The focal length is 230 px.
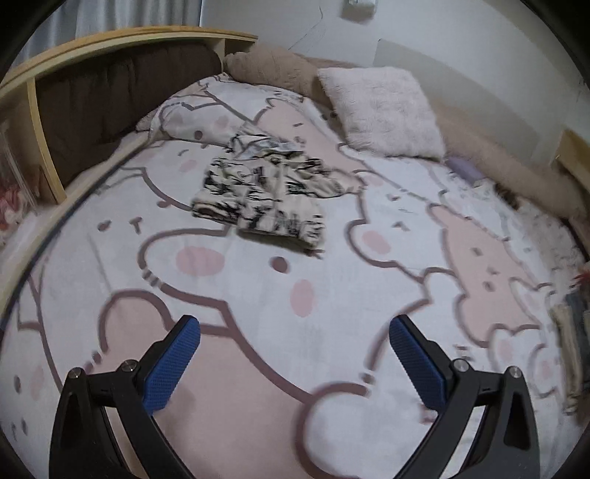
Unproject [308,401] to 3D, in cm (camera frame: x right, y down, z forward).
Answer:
(1.4, 13.4, 17.2)

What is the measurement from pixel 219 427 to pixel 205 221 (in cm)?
25.4

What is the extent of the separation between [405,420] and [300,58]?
96.3 centimetres

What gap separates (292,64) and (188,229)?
0.679m

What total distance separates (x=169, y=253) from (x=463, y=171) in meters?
0.867

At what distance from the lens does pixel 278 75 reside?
585 mm

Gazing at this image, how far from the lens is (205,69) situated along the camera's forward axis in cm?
50.1

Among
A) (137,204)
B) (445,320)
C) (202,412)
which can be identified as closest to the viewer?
(202,412)

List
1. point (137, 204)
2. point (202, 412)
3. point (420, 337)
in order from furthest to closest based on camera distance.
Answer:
point (137, 204) > point (202, 412) > point (420, 337)

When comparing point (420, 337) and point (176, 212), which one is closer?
point (420, 337)

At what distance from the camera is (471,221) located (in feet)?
1.358

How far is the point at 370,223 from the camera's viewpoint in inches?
14.10

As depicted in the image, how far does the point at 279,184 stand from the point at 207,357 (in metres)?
0.257

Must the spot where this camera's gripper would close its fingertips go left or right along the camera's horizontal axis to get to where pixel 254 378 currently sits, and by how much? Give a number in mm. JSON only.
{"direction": "left", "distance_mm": 34}

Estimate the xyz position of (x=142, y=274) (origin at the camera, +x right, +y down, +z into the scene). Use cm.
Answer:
(-17.4, 2.6, 22.0)

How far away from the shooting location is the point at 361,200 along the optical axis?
0.397m

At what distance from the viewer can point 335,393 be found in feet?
0.587

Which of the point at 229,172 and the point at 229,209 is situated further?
the point at 229,172

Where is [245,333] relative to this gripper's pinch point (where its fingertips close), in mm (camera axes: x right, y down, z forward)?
(-46, 45, 77)

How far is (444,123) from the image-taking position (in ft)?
2.038

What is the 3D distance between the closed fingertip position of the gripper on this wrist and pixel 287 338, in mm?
97

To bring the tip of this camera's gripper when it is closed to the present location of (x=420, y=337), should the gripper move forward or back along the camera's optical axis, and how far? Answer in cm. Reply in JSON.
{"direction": "back", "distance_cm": 4.6}

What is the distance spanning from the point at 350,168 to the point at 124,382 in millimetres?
522

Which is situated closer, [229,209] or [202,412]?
[202,412]

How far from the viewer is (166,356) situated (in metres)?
0.076

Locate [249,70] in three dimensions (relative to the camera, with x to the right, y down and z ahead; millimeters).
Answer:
(-146, -620, 575)

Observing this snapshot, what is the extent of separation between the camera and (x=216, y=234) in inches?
11.27
